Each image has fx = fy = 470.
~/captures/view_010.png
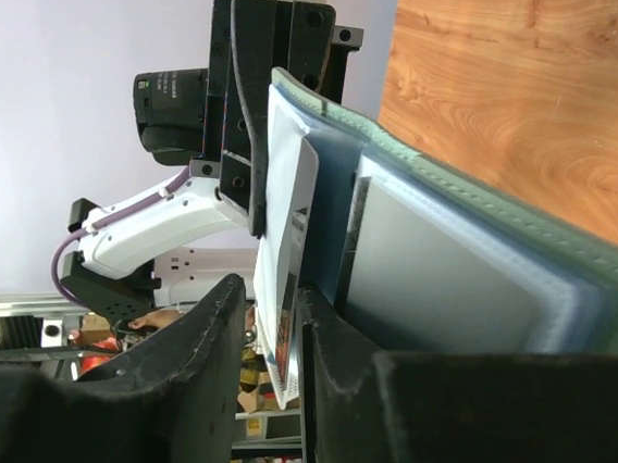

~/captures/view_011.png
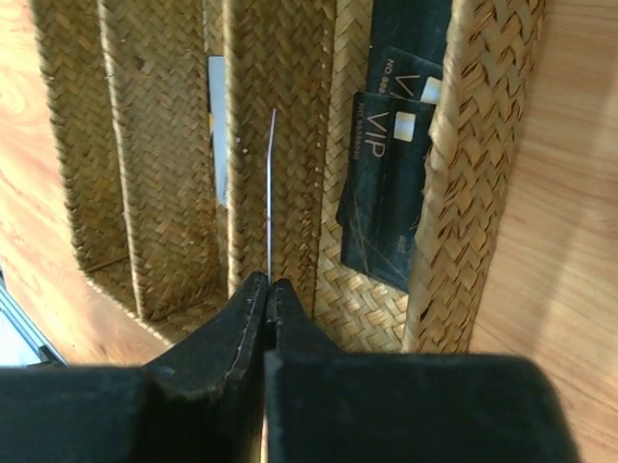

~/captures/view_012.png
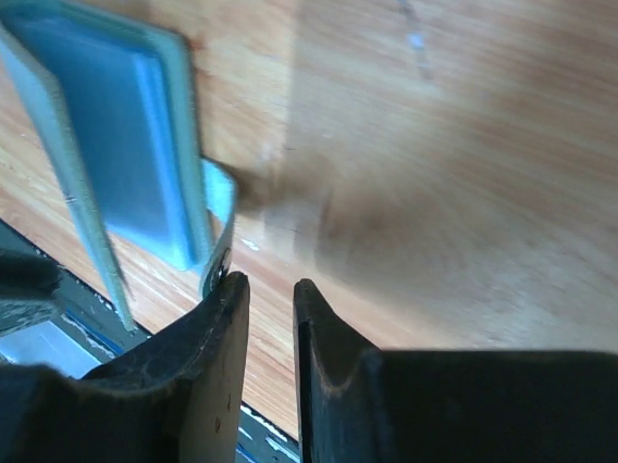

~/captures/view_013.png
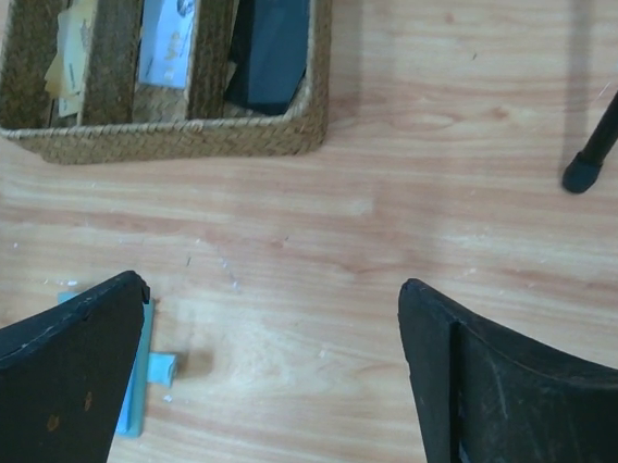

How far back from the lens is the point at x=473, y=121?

13.1 inches

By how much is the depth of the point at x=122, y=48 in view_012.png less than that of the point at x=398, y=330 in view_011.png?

3.8 inches

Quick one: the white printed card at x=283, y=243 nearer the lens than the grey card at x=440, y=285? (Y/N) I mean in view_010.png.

N

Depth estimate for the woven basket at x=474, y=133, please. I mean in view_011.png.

5.3 inches

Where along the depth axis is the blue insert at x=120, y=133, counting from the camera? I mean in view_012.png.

6.2 inches

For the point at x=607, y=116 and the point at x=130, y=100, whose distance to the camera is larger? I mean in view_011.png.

the point at x=130, y=100

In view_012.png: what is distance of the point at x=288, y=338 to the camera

7.8 inches

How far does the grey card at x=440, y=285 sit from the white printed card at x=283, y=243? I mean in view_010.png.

2.4 inches

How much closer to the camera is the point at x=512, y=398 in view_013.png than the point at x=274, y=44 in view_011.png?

4.0 inches

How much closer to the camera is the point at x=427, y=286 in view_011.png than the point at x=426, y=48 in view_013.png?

8.1 inches

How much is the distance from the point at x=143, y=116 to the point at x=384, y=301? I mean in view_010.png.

9.9 inches

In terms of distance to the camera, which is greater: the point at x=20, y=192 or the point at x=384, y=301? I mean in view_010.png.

the point at x=20, y=192

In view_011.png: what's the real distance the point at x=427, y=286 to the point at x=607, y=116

3.1 inches

